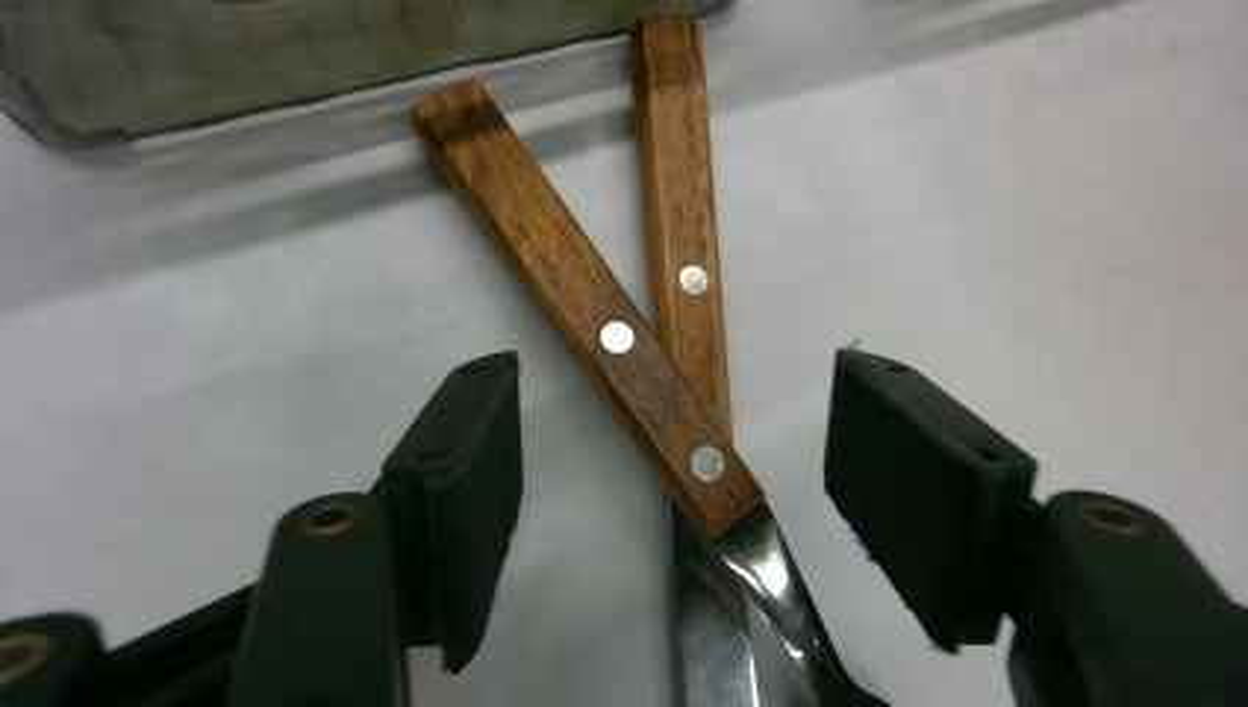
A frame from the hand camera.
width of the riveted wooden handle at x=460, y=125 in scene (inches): 0.5
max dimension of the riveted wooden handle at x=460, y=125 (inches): 3.9
